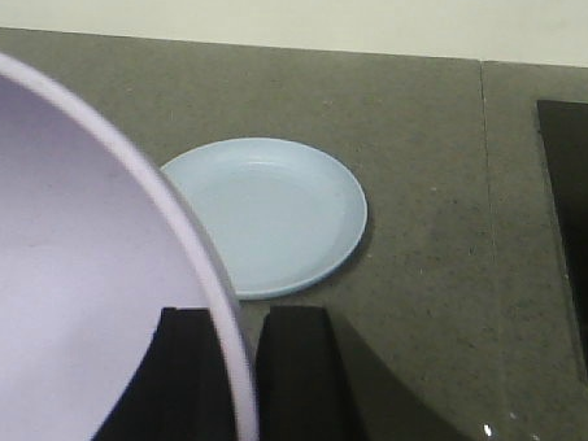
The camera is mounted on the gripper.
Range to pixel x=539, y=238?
about 61.7 cm

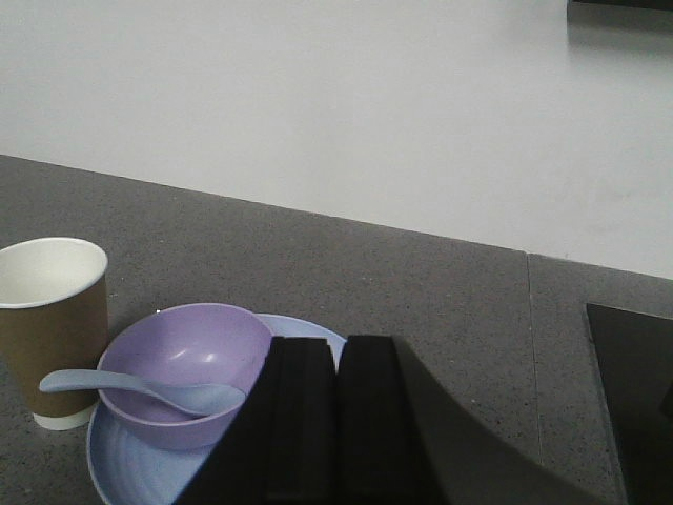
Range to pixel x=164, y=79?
about 73.7 cm

